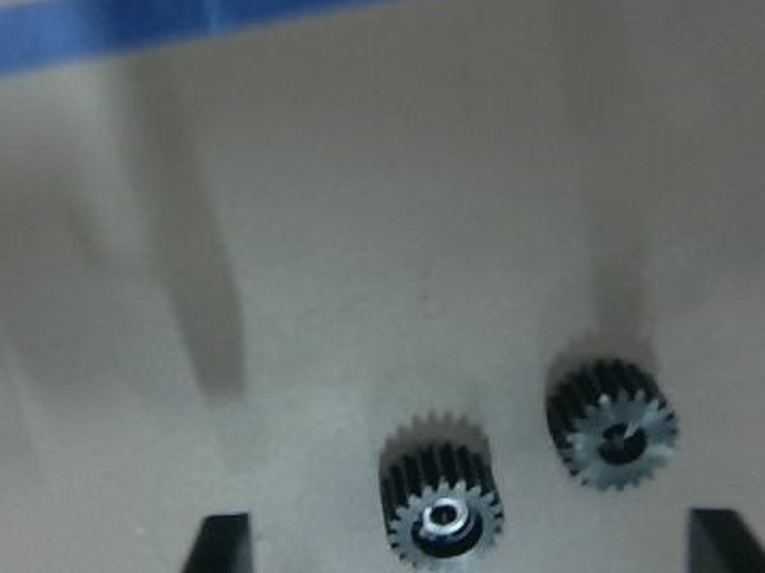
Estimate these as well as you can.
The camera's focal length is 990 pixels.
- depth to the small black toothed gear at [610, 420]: 17.2cm.
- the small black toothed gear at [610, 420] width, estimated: 2.1cm.
